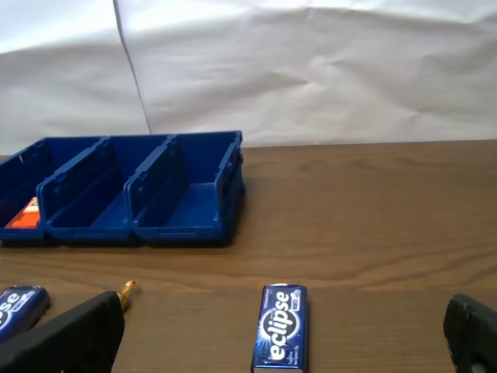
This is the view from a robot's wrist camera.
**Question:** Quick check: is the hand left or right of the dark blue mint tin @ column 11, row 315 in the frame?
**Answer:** right

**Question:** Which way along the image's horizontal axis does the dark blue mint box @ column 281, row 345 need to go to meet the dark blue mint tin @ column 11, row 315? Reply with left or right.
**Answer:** left

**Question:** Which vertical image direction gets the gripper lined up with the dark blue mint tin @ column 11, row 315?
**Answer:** down

